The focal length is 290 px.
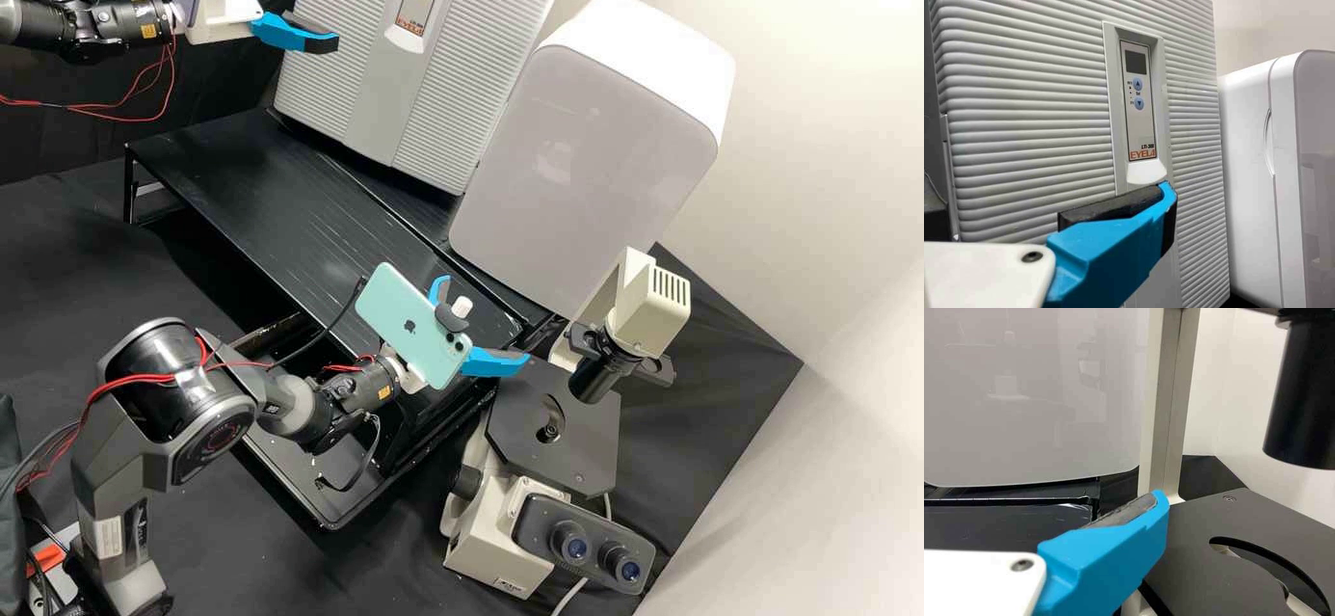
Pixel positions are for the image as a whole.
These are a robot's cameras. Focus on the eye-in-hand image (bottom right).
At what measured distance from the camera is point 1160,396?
0.883 ft

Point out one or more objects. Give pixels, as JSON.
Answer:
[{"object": "upright pillar", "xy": [1164, 404]}]

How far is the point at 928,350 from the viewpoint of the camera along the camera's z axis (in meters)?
0.326

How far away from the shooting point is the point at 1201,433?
82.7cm

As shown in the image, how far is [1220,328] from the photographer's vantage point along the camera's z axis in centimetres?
74.0
